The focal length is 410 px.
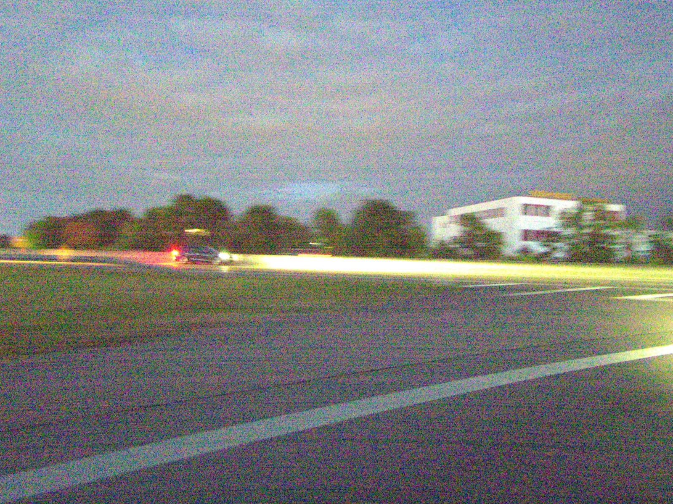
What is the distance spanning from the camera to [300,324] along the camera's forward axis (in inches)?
287

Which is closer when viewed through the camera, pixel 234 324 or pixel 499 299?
pixel 234 324

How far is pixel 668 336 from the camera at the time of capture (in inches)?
296

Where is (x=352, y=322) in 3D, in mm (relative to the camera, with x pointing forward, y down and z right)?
(7596, 1245, 282)

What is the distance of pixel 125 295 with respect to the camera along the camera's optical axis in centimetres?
1001

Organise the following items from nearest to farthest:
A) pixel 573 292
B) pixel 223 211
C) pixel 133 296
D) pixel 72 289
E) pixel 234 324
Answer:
pixel 234 324 → pixel 133 296 → pixel 72 289 → pixel 573 292 → pixel 223 211

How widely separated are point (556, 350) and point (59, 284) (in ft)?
41.4

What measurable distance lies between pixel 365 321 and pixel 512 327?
2.70 meters

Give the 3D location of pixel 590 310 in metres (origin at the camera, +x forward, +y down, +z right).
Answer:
(10.70, 1.42, 6.38)

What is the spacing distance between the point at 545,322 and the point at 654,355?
249cm

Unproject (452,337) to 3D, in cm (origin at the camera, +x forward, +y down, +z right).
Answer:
(666, 130, 183)

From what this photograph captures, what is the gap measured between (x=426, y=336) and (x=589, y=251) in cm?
5730

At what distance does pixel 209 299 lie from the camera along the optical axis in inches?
366

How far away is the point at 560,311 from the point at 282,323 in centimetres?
715

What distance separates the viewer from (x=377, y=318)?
26.6 feet

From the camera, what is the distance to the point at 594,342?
6.70 meters

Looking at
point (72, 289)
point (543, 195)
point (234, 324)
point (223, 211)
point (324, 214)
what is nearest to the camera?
point (234, 324)

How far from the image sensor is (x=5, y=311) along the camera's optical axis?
294 inches

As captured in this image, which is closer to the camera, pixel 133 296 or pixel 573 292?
pixel 133 296

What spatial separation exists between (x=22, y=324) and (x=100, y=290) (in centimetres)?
491

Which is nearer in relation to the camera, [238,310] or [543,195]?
[238,310]

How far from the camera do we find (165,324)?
6459mm

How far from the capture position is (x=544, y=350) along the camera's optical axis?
19.6ft
